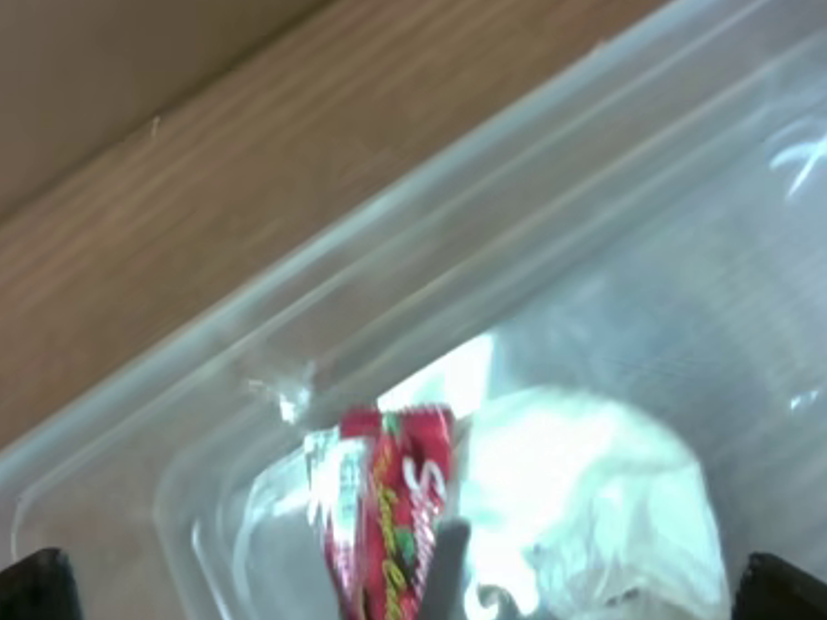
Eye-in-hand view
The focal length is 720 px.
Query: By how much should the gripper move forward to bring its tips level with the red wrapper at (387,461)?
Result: roughly 10 centimeters
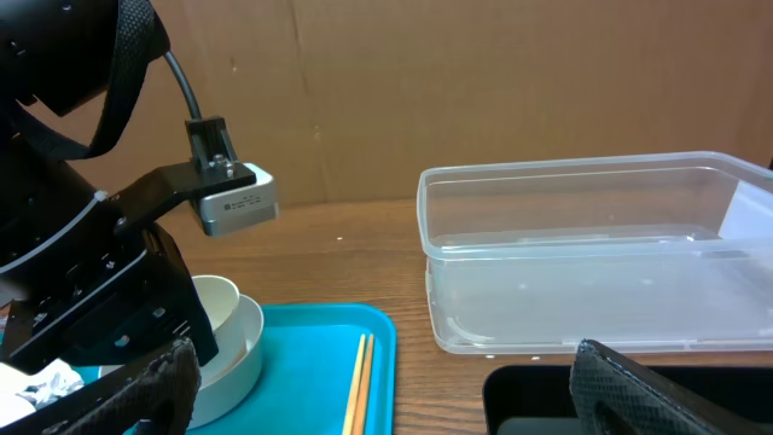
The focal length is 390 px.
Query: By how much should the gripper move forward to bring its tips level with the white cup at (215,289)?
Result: roughly 18 centimeters
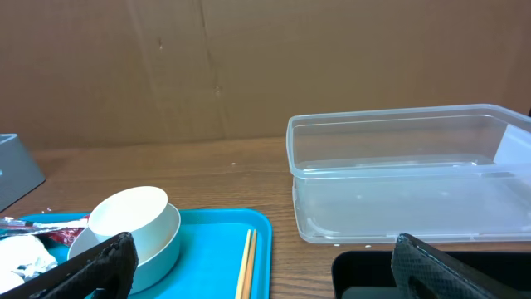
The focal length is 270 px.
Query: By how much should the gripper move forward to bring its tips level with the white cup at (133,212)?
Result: roughly 16 centimeters
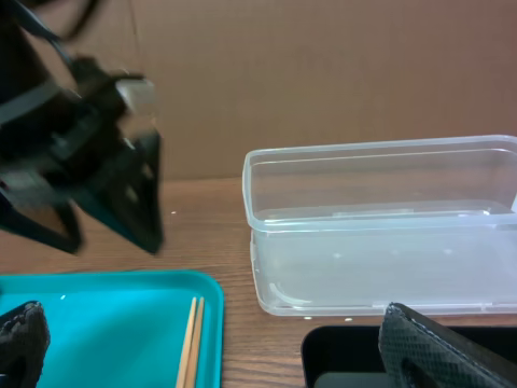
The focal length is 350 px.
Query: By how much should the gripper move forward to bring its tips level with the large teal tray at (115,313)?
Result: roughly 20 centimeters
